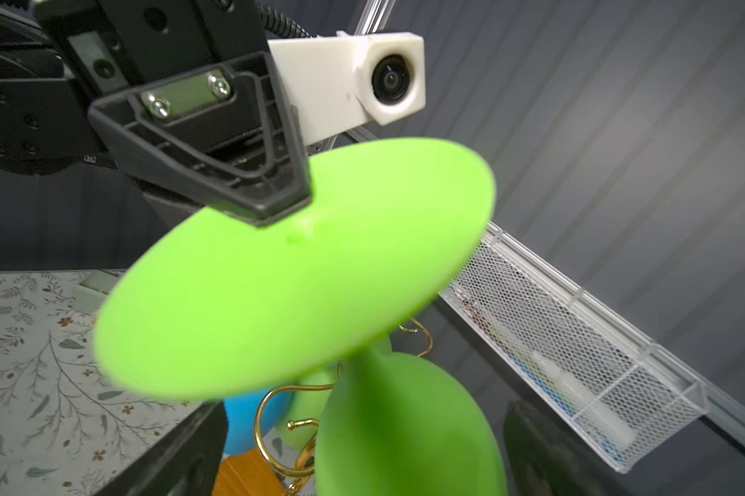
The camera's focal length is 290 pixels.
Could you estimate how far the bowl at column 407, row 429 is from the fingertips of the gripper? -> 1.4 cm.
